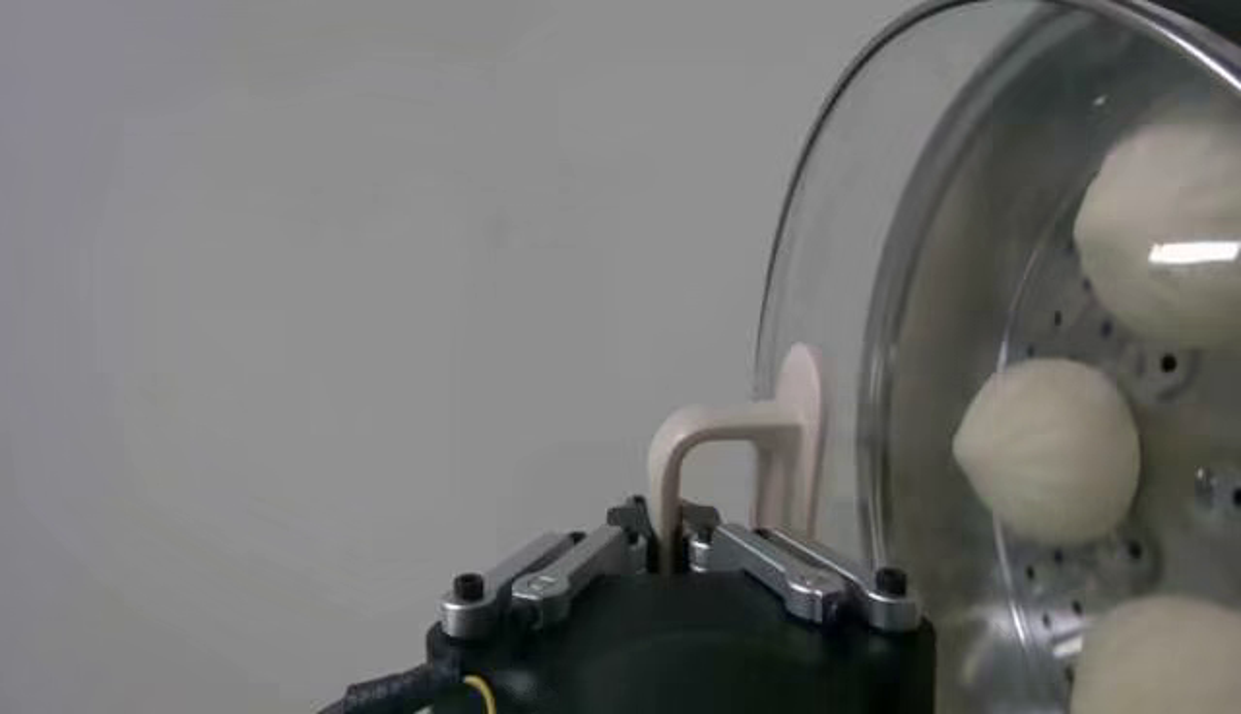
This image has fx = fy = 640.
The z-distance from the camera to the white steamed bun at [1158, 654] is 0.189 m.
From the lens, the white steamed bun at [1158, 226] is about 0.191 m away.
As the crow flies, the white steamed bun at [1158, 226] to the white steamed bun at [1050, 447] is 0.095 m.
